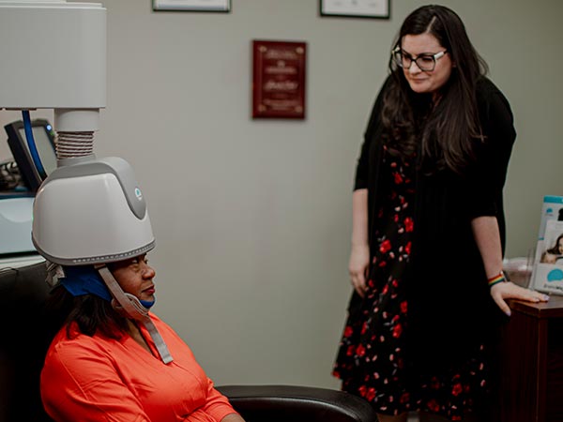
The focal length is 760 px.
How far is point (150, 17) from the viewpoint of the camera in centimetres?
266

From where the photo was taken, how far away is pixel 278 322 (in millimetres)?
2896

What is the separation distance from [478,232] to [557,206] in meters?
0.40

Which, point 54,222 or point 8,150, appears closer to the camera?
point 54,222

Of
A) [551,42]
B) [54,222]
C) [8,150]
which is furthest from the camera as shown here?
[551,42]

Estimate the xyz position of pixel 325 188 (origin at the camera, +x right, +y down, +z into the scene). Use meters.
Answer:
(0.17, -0.08, 2.90)

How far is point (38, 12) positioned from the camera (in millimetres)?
1307

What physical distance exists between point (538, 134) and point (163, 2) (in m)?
1.57

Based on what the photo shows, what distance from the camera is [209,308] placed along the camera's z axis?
2817 millimetres

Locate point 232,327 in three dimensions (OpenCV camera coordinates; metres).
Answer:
(-0.19, 0.44, 2.85)

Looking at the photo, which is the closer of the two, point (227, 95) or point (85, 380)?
point (85, 380)

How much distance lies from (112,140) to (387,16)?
1127 mm

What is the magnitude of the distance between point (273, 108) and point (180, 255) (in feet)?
2.10

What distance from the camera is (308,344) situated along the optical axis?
2931 mm

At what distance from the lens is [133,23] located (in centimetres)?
264

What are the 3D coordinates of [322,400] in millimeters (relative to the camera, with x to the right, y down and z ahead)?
(92, 428, 1715)

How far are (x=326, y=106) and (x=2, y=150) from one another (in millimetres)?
1175

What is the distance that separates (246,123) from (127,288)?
143 cm

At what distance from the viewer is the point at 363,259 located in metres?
2.40

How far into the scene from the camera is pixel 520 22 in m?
3.03

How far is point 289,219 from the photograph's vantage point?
9.42 ft

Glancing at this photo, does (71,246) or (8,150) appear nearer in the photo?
(71,246)

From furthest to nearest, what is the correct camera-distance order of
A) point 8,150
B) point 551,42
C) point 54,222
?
point 551,42 → point 8,150 → point 54,222
